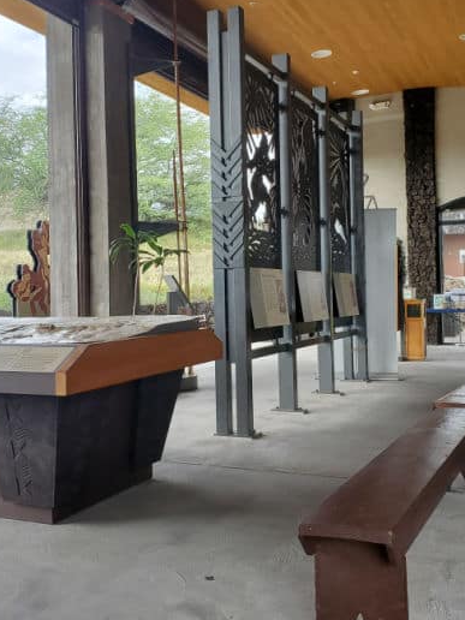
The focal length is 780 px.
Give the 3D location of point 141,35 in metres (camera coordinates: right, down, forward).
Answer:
(-0.94, -2.83, 7.95)

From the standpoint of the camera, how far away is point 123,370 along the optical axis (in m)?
3.09

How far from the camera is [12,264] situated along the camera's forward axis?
653 centimetres

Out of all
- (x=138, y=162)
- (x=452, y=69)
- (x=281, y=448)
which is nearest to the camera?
(x=281, y=448)

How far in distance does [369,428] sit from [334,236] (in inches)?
112

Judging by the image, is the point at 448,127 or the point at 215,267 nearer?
the point at 215,267

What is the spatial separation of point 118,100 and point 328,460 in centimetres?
417

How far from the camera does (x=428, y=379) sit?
7943mm

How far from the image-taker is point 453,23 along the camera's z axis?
9.04 m

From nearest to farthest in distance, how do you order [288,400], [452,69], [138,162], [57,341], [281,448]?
[57,341], [281,448], [288,400], [138,162], [452,69]

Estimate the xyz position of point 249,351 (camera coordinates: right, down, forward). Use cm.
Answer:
(11, 27, 513)

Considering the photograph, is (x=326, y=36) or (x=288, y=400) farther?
(x=326, y=36)

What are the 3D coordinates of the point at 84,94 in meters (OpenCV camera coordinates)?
(-1.31, -1.92, 6.87)

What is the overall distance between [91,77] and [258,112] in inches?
79.8

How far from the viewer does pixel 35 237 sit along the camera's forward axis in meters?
6.50

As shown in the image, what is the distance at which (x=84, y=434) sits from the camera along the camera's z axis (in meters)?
3.22

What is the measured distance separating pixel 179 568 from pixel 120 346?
891mm

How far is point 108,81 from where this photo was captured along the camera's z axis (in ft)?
22.5

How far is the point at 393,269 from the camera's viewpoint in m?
8.12

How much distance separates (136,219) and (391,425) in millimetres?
3243

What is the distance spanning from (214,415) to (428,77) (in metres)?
8.24

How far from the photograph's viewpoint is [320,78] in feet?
38.7

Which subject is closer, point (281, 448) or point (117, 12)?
point (281, 448)
